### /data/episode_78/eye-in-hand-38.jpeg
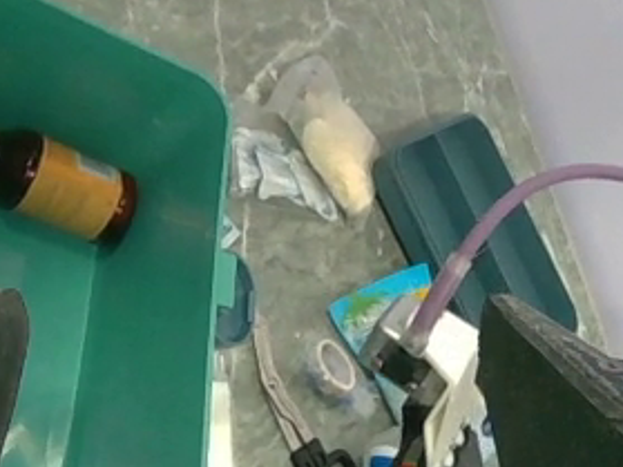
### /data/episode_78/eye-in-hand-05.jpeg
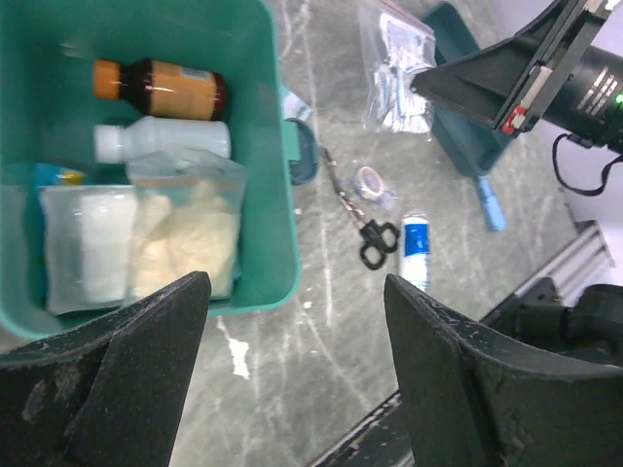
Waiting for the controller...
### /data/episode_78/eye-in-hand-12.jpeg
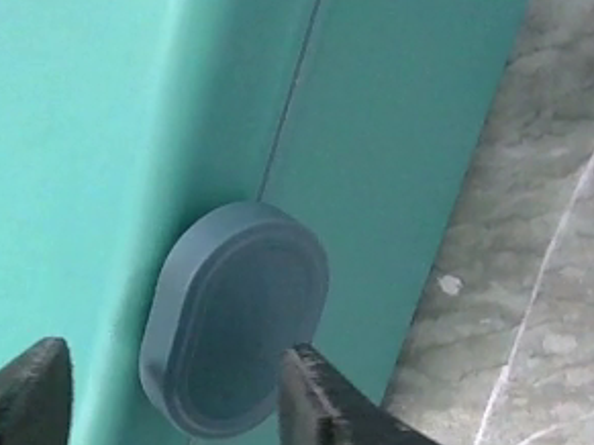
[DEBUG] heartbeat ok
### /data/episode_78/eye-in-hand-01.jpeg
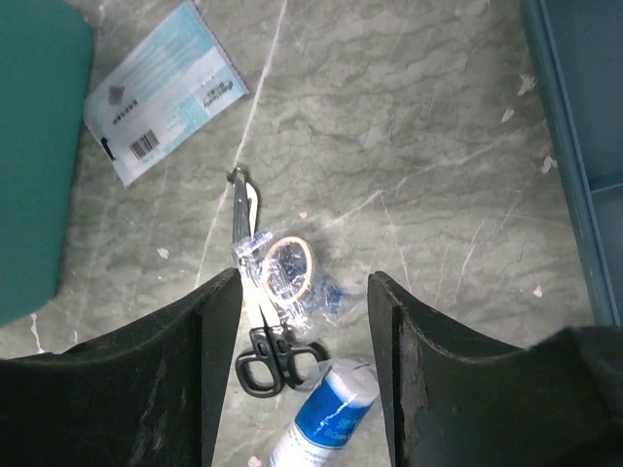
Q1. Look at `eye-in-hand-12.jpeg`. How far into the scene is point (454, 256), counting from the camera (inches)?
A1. About 11.1 inches.

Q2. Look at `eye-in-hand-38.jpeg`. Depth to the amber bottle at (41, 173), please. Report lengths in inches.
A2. The camera is 17.8 inches from the amber bottle at (41, 173).

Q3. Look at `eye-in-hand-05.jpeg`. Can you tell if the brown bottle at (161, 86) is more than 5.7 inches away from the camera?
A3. yep

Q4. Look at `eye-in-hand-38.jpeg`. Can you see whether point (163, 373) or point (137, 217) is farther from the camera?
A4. That would be point (137, 217).

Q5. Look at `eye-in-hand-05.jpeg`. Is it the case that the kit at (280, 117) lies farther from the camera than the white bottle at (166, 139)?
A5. nope

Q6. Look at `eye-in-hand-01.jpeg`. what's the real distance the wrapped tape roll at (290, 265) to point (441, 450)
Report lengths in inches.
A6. I'd say 5.9 inches.

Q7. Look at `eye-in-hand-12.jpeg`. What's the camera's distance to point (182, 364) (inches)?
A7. Around 5.9 inches.

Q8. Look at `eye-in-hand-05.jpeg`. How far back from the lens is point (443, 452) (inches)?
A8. Looks like 3.4 inches.

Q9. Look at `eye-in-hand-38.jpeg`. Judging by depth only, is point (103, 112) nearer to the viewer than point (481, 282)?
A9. yep

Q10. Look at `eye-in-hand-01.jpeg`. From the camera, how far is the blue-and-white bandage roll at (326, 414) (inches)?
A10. 8.3 inches or so.

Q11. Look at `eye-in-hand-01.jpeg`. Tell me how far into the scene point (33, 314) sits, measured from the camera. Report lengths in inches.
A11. The depth is 11.1 inches.

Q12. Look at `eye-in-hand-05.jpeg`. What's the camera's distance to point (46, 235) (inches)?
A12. I'd say 10.3 inches.

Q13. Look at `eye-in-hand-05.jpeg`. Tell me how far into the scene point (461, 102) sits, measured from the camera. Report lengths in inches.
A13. Somewhere near 11.8 inches.

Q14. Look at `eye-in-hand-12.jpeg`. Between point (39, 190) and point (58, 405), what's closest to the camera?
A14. It's point (58, 405).

